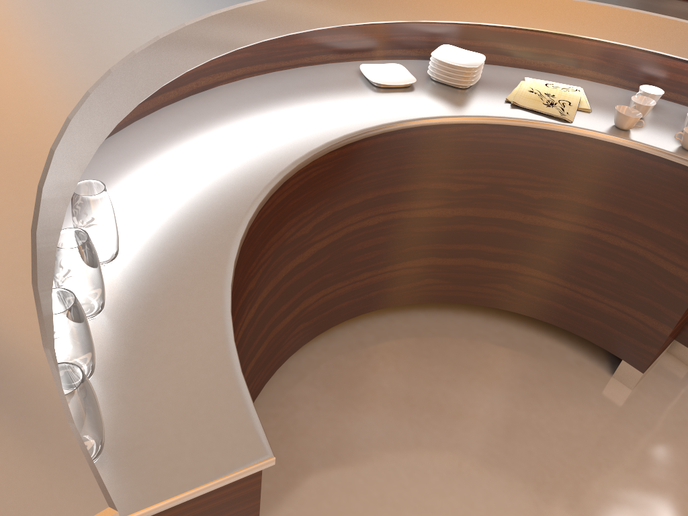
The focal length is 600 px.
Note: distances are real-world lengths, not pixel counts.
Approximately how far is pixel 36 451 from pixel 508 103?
1.61m

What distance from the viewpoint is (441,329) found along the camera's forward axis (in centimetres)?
216

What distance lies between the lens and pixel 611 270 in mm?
1906

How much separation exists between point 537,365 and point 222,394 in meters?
1.52

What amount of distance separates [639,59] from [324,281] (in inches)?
48.3

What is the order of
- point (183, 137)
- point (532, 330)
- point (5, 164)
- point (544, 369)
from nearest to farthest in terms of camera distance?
point (5, 164)
point (183, 137)
point (544, 369)
point (532, 330)

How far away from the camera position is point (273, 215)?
1370 millimetres

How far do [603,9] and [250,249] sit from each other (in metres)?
1.22

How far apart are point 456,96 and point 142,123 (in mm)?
890

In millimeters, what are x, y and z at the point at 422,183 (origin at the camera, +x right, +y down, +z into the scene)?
(233, -221, 1774)

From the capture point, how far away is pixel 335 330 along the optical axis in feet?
6.87

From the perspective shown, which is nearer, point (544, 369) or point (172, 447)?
point (172, 447)

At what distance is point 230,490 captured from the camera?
80 centimetres

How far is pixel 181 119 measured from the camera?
1.44m

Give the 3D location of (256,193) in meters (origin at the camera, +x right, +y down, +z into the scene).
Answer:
(-0.18, -0.13, 1.24)

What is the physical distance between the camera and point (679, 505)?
172 cm

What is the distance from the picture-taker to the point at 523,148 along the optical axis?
1754 millimetres

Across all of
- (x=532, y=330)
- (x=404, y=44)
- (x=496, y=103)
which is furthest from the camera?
(x=532, y=330)

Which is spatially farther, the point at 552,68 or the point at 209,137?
the point at 552,68

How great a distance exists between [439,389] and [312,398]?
0.42m

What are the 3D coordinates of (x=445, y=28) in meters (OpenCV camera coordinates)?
(0.32, -0.73, 1.89)

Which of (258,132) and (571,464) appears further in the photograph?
(571,464)

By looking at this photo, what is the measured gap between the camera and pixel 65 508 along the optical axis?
0.41 meters
